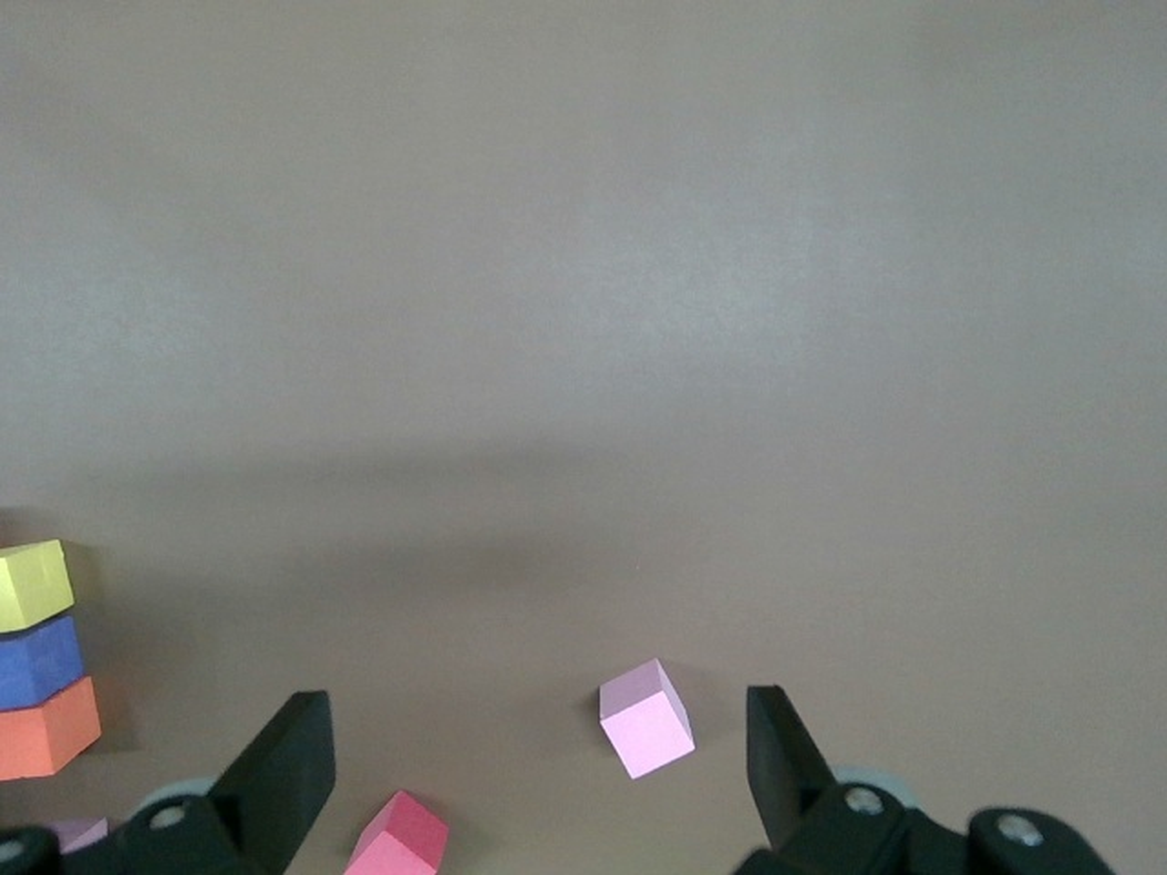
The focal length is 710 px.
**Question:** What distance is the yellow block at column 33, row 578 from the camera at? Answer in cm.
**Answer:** 59.5 centimetres

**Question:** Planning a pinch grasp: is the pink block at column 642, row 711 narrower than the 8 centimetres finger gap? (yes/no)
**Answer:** Yes

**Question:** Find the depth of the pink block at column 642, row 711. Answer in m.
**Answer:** 0.584 metres

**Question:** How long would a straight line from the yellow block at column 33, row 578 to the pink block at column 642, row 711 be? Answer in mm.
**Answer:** 529 millimetres

